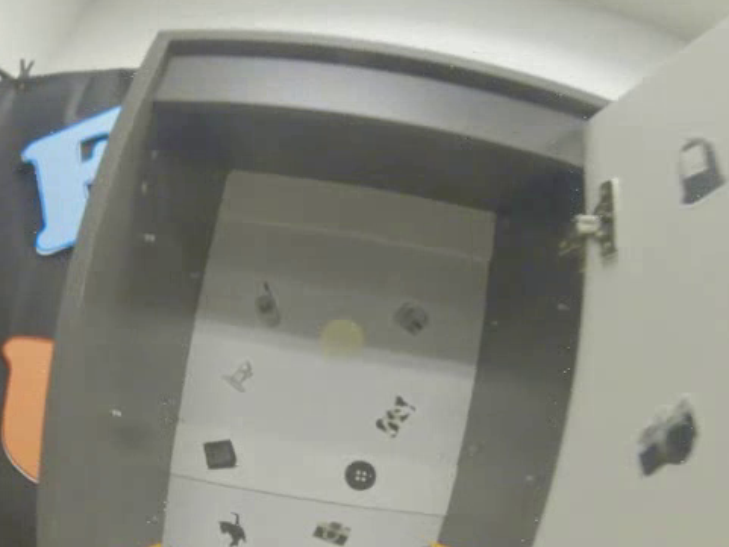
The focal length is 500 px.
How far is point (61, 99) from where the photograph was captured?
0.916m

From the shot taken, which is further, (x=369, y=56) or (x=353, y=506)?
(x=353, y=506)

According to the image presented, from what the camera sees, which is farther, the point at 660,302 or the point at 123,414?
the point at 123,414

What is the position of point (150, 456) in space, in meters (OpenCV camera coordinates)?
(-0.221, 0.212, 0.445)

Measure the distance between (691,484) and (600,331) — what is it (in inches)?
5.95

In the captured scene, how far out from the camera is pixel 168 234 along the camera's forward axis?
1.502ft

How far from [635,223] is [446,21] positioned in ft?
4.307

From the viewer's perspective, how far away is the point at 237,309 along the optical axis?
58.0 cm

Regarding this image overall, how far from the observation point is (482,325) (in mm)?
598

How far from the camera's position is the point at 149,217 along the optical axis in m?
0.405

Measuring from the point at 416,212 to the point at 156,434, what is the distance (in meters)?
0.435

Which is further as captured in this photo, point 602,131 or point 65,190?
point 65,190

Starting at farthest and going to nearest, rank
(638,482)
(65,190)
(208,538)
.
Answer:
(65,190) > (208,538) > (638,482)

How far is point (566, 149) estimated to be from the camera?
0.388 meters

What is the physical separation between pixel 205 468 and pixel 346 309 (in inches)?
10.90

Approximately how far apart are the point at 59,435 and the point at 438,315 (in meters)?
0.446

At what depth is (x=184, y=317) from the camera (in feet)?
1.719

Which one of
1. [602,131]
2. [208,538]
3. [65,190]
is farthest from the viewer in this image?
[65,190]

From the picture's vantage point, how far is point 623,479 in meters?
0.229

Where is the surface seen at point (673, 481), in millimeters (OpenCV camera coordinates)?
(156, 102, 187)

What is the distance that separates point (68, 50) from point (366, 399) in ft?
4.986

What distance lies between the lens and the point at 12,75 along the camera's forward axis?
938mm

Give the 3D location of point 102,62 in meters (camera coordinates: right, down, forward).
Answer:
(-0.711, -0.762, 1.194)
